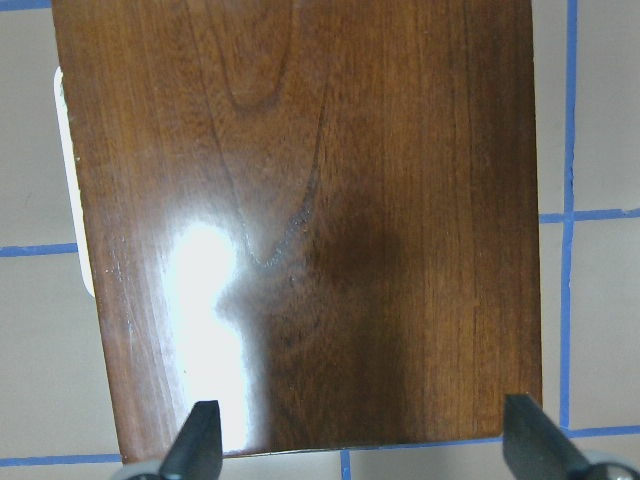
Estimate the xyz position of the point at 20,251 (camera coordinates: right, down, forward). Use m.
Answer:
(-0.316, 0.010, 0.484)

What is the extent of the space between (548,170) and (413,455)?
0.338 metres

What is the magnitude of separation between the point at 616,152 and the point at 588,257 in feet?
0.362

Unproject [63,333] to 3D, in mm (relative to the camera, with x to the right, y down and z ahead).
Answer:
(-277, 98, 495)

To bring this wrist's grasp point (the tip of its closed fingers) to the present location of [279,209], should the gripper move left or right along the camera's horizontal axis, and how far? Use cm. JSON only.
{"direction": "left", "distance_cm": 3.7}

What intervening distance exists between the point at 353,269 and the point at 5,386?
0.456 metres

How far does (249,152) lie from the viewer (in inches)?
10.17

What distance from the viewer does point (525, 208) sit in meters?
0.262

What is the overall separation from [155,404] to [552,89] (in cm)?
45.3

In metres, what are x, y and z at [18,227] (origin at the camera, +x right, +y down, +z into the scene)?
(-0.316, -0.015, 0.481)

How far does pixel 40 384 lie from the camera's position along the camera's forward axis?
1.649ft

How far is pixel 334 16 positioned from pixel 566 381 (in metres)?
0.454

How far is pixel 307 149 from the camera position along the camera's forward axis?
0.258 metres

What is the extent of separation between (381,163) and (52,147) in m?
0.377

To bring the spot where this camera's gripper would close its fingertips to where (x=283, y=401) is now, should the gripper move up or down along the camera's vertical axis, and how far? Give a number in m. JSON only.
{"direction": "down", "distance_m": 0.039}

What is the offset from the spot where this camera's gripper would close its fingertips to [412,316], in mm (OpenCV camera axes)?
(40, -14, 111)

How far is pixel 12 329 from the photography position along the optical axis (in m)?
0.495

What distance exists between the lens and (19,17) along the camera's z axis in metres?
0.454

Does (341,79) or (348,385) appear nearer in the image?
(341,79)

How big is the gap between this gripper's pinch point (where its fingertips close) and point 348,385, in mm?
122

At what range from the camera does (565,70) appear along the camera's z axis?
1.510 ft

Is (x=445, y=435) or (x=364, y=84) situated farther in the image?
(x=445, y=435)

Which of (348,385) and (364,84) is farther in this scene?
(348,385)

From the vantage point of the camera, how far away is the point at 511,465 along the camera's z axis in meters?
0.141

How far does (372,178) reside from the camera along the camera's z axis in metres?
0.260
